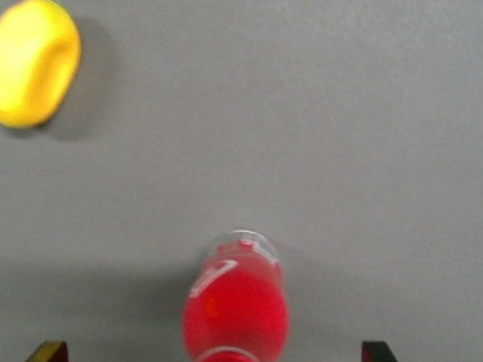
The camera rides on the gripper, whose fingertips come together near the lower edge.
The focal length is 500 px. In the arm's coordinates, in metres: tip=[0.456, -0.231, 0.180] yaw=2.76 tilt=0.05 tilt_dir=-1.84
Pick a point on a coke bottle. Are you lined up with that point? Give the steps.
Coke bottle: pixel (235, 335)
Spot straight below the gripper: (219, 296)
Gap right in the image ≈ 0.007 m
Gap up in the image ≈ -0.010 m
Image right, in the arm's axes = (cos(yaw), sin(yaw)) = (cos(2.76), sin(2.76)) = (-0.928, 0.372)
Image up, in the arm's axes = (-sin(yaw), cos(yaw)) = (-0.372, -0.928)
Move = gap right × image right + gap up × image up = 0.007 × (-0.928, 0.372) + (-0.010) × (-0.372, -0.928) = (-0.003, 0.012) m
New position = tip + move = (0.456, -0.231) + (-0.003, 0.012) = (0.453, -0.219) m
Length of the move = √((-0.003)² + 0.012²) = 0.012 m
Lined up (within 0.02 m)? 0.012 < 0.02, so yes
